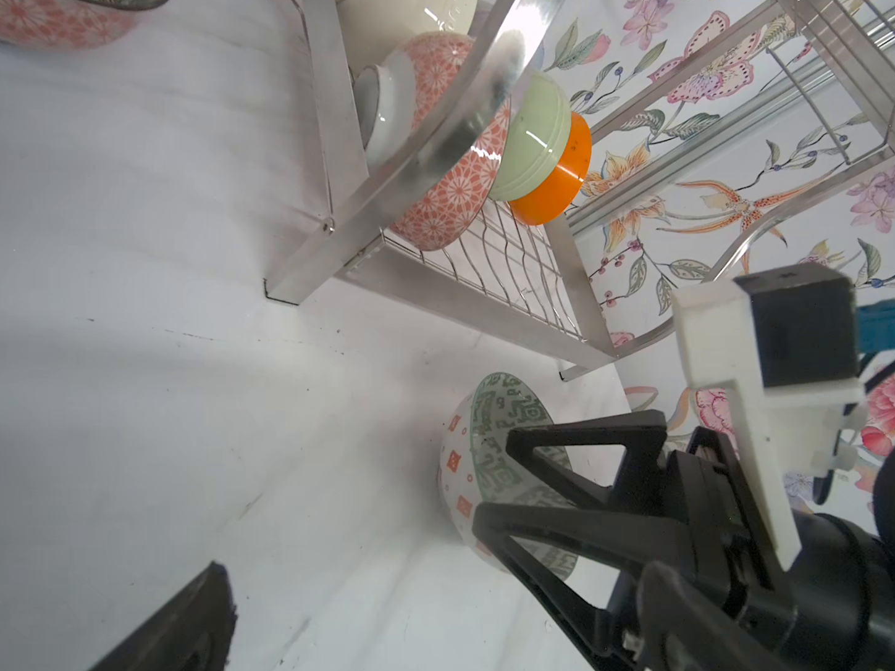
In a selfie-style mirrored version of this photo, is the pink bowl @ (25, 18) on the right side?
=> yes
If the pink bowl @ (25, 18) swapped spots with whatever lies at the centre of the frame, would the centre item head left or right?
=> left
